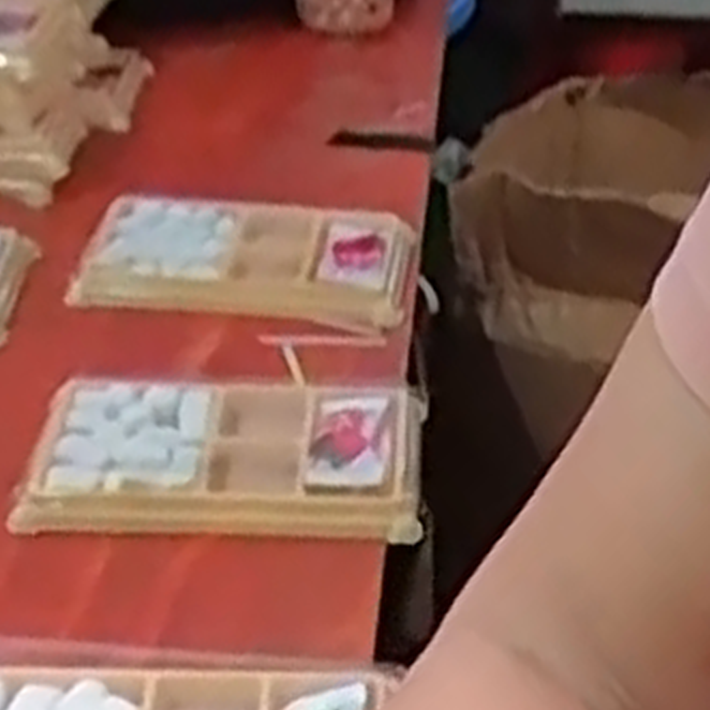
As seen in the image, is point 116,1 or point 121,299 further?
point 116,1

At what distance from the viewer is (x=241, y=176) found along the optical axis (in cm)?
78.8

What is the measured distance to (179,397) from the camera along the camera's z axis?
581 mm

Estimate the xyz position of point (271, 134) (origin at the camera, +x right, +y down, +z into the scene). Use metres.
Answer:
(-0.044, -0.117, 0.827)

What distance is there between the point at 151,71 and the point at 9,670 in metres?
0.47

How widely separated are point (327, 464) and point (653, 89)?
610 millimetres

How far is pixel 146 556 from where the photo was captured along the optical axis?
0.52 meters

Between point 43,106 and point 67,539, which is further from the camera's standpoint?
point 43,106

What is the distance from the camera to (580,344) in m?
0.75

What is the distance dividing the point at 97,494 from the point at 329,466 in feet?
0.26

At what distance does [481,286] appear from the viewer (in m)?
0.76

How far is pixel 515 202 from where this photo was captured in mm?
721

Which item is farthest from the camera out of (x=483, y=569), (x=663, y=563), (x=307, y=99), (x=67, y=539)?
(x=307, y=99)

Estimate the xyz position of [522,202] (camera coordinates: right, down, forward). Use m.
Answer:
(0.079, -0.072, 0.720)

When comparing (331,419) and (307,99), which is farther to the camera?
(307,99)

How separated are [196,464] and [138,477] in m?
0.02

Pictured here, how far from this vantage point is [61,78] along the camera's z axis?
0.78 m

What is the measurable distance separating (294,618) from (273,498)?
5.0 centimetres

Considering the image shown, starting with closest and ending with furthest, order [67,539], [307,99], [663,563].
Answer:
[663,563]
[67,539]
[307,99]

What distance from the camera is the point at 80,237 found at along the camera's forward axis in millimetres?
689

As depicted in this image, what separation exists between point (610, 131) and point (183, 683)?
67.8 cm

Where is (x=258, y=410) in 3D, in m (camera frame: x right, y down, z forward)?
(-0.036, 0.021, 0.578)

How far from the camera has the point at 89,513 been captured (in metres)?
0.54
